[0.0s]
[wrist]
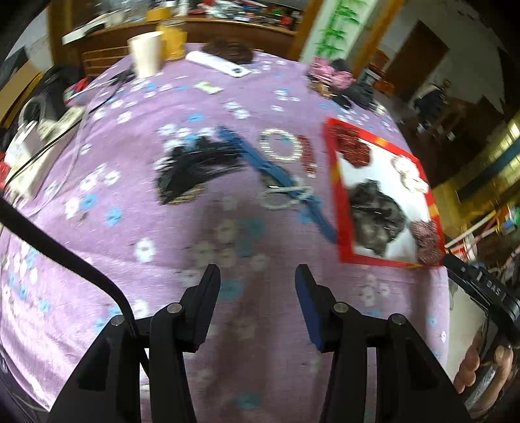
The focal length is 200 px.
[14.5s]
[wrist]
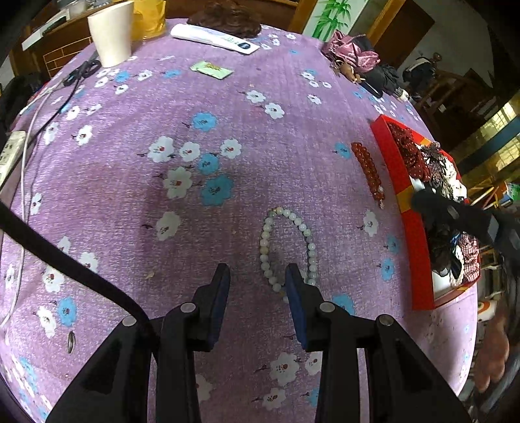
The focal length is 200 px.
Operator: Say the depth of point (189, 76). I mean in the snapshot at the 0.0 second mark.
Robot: About 337 millimeters from the camera.
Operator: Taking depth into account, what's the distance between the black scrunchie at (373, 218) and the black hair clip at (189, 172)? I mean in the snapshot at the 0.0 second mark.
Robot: Somewhere around 226 millimeters.
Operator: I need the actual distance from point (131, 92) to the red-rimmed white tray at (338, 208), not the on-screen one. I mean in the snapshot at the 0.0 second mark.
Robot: About 442 millimeters apart.
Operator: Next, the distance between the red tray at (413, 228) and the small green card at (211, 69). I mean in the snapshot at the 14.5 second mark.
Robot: Straight line: 310 millimeters.
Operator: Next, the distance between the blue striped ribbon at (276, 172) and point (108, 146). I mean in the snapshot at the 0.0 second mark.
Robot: Around 254 millimeters.
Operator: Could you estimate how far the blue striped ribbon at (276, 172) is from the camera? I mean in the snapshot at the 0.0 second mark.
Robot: It's about 253 millimeters away.
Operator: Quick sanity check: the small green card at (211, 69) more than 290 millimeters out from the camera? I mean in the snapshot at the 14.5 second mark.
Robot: no
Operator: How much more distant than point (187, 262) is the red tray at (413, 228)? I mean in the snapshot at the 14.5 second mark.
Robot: By about 50 millimeters.
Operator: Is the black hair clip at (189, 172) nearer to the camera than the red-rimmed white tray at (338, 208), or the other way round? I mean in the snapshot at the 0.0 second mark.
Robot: The black hair clip, it seems.
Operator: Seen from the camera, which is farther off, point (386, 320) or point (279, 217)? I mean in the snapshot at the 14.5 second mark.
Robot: Point (279, 217) is the farther one.
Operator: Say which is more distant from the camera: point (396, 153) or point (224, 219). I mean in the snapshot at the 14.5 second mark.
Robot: Point (396, 153) sits farther back.
